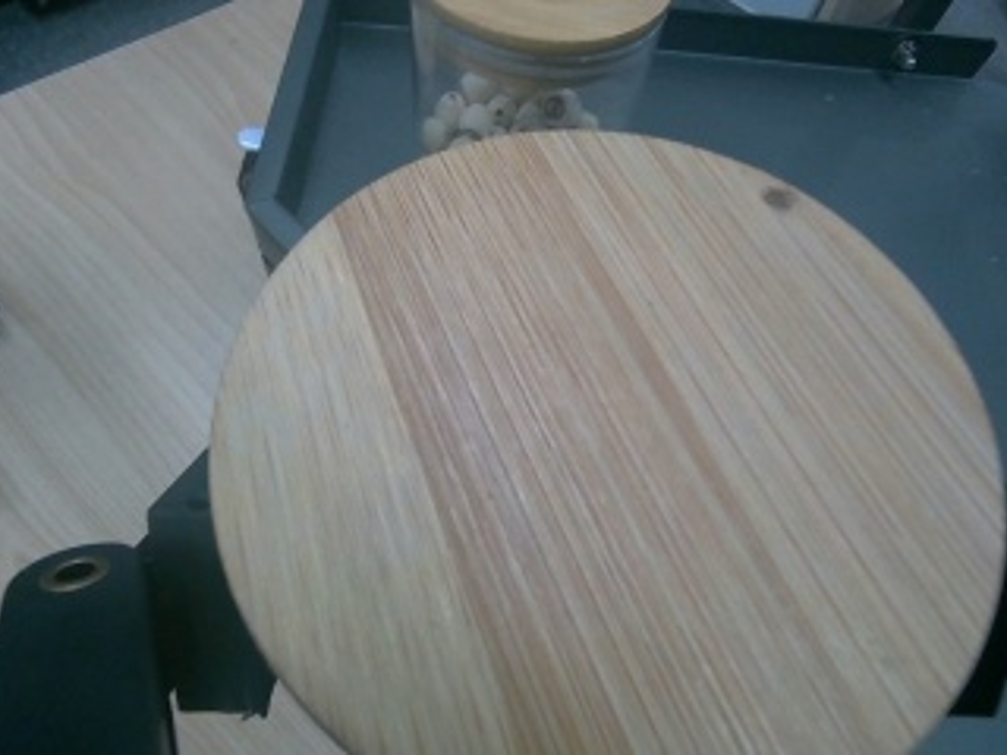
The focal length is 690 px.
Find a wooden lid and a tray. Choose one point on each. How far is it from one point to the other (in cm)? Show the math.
Wooden lid: at (605, 479), depth ≈ 6.4 cm
Tray: at (901, 139), depth ≈ 26.3 cm
Difference across the image ≈ 17.9 cm
Depth difference = 26.3 − 6.4 = 19.9 cm
Total distance = √(difference across the image² + depth difference²) = √(17.9² + 19.9²) = 26.8 cm
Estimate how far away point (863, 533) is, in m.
0.06
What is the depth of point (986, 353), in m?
0.21
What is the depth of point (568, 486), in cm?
6.4
